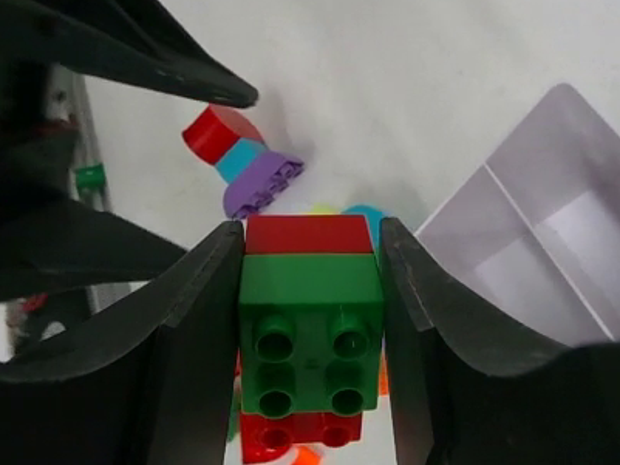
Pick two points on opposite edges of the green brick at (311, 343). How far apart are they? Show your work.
Actual span: about 3.5 cm
Opposite edges: (311, 255), (311, 411)
Apparent span = 411 - 255 = 156 px
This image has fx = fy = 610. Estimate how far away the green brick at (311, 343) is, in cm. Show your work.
Distance = focal length * actual span / apparent span = 610 * 3.5 / 156 = 13.7 cm
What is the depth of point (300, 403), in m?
0.136
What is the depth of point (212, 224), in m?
0.492
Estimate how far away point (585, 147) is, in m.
0.293
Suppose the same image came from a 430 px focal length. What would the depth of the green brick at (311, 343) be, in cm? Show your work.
Distance = focal length * actual span / apparent span = 430 * 3.5 / 156 = 9.6 cm
